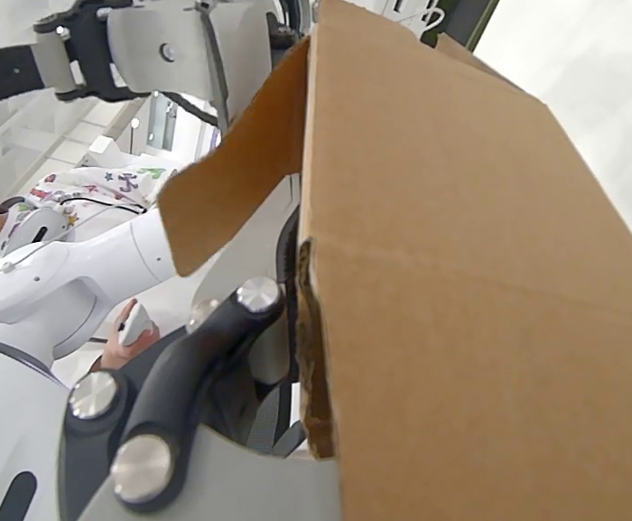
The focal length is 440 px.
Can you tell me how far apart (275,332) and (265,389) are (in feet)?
0.034

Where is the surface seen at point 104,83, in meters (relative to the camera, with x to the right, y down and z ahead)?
(-0.096, -0.078, 0.181)

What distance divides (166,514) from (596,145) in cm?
38.4

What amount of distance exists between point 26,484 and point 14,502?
0.58 inches

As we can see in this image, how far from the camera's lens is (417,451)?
57 mm

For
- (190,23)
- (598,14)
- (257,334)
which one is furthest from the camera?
(598,14)

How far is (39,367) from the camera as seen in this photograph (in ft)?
1.532

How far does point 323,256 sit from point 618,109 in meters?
0.356

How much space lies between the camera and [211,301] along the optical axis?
0.088 m

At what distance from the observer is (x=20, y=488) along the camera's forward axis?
1.222 ft

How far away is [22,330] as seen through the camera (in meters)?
0.492

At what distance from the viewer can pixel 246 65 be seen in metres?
0.164

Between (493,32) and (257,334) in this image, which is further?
(493,32)

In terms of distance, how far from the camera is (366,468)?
0.056m

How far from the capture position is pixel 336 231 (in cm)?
6.4

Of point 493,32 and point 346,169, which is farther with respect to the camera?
point 493,32

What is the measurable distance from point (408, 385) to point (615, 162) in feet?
1.122

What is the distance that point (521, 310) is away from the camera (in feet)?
0.224

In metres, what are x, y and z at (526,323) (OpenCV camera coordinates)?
(0.032, 0.010, 0.067)

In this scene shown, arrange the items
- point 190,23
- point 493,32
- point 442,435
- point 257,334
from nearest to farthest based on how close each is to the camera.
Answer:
point 442,435
point 257,334
point 190,23
point 493,32

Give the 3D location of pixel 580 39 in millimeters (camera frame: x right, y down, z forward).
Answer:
(241, -196, 341)

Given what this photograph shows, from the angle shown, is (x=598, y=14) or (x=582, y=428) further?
(x=598, y=14)

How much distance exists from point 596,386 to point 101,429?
0.076 metres
